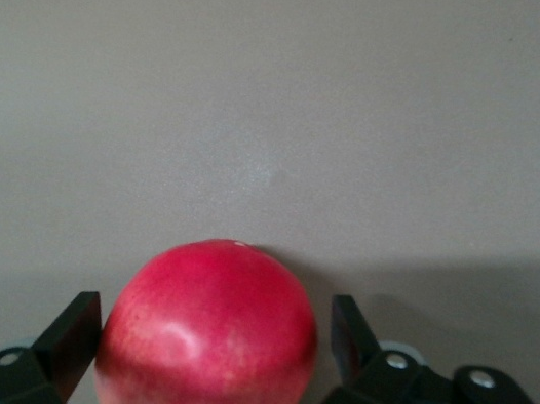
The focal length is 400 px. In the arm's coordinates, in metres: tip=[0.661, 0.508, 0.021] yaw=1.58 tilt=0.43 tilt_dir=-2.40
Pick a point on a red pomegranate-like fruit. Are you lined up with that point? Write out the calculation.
Red pomegranate-like fruit: at (207, 321)
Spot straight below the gripper: (220, 303)
Gap right in the picture ≈ 0.012 m (as if seen from straight overhead; perspective puts the point's pixel left of the landing spot)
Gap up in the picture ≈ 0.002 m
Picture right, in the arm's axes = (cos(yaw), sin(yaw)) = (cos(1.58), sin(1.58)) = (-0.009, 1.000)
Picture up, in the arm's axes = (-sin(yaw), cos(yaw)) = (-1.000, -0.009)
Move = gap right * picture right + gap up * picture up = 0.012 * (-0.009, 1.000) + 0.002 * (-1.000, -0.009) = (-0.002, 0.012) m
Goal = tip + move = (0.661, 0.508) + (-0.002, 0.012) = (0.659, 0.520) m
Distance to move = sqrt((-0.002)^2 + 0.012^2) = 0.012 m
Lined up (within 0.02 m)? 0.012 < 0.02, so yes
